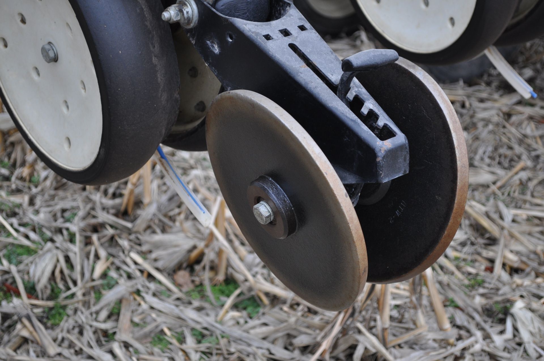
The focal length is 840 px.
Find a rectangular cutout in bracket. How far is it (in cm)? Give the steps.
Position in the image: (312, 67)
Edge pixels: (290, 43), (336, 91)
Size in the image = √((336 - 290)² + (91 - 43)²) = 66 px
Real size ≈ 8.5 cm
Depth = focal length × real size / size in the image = 840 × 8.5 / 66 = 108.2 cm
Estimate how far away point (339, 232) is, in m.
0.986
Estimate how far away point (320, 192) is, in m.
0.981
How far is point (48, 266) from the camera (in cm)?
156.4
